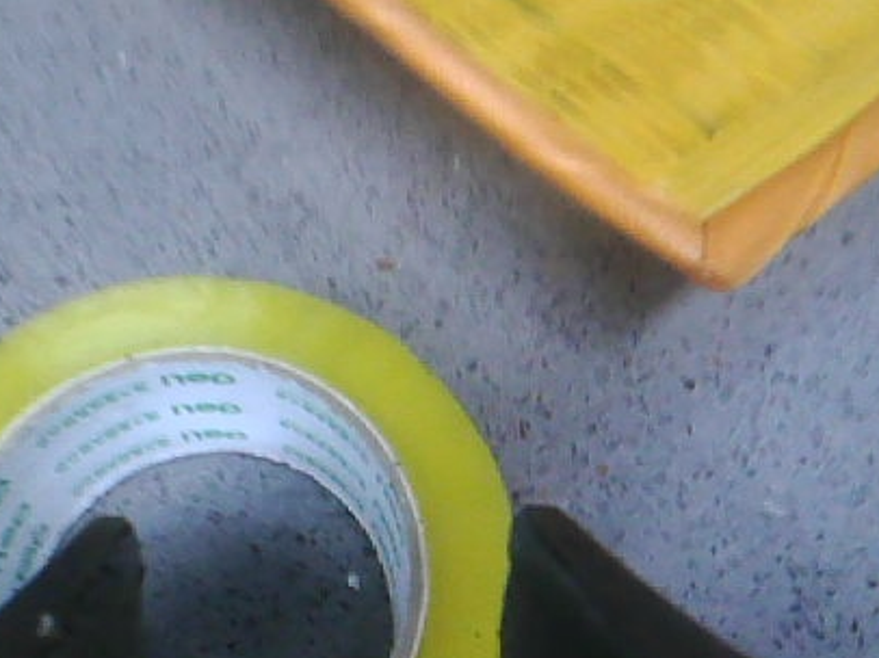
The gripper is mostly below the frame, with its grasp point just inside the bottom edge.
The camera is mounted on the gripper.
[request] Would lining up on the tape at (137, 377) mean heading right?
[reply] No
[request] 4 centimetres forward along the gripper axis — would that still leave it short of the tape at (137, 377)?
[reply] Yes
